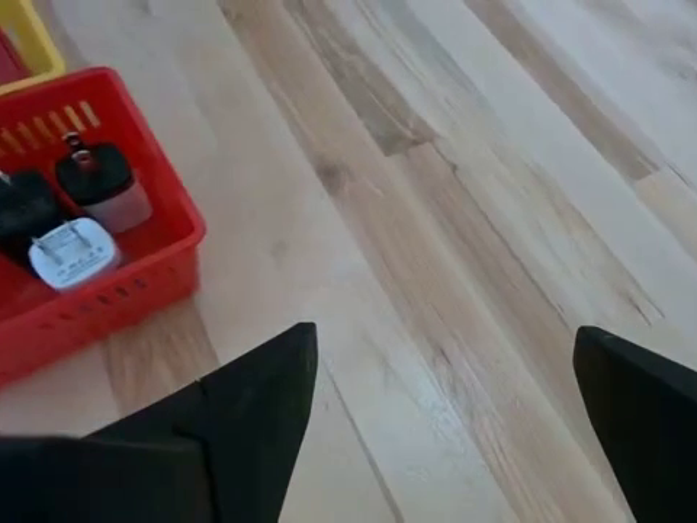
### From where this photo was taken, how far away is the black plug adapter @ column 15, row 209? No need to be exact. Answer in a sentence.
The black plug adapter @ column 15, row 209 appears at a camera distance of 8 inches.

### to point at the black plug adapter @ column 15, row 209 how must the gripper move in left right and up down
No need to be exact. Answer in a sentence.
Aiming the tool tip at the black plug adapter @ column 15, row 209 without moving forward requires 7 inches to the left and 0 inches up.

